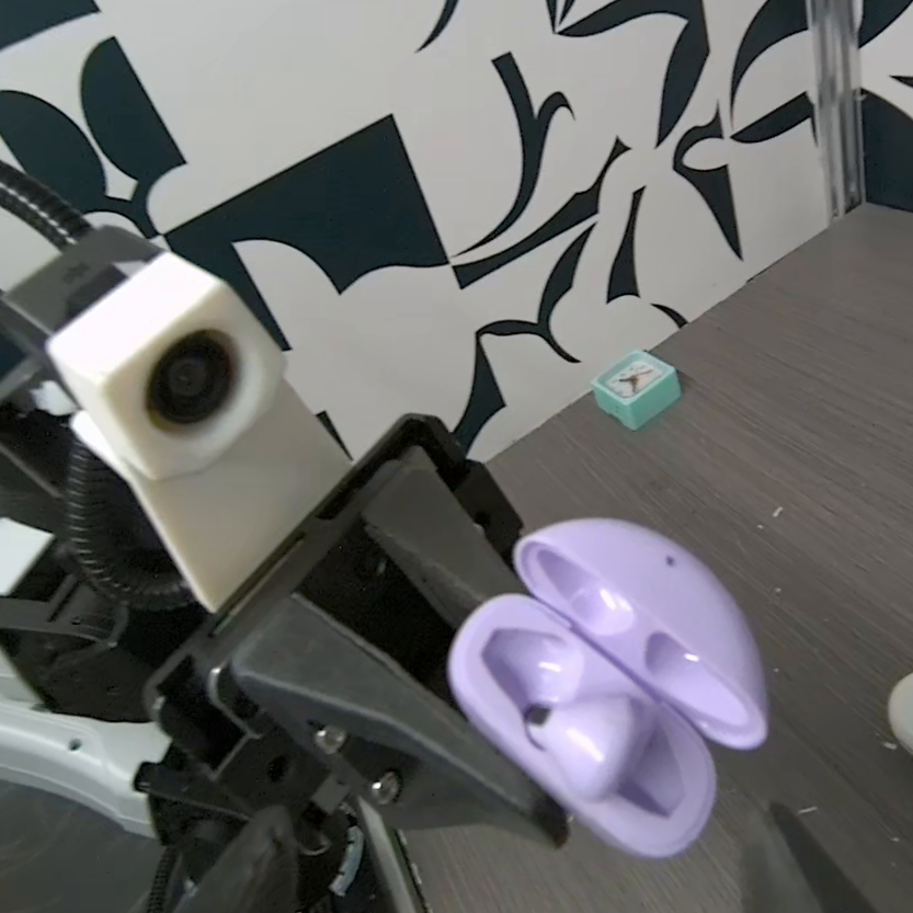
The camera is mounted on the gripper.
Is the earbud's width under 4 centimetres?
Yes

Need depth of the earbud from the camera. Use centimetres. Round it. Say it as you would aloud.
Eleven centimetres

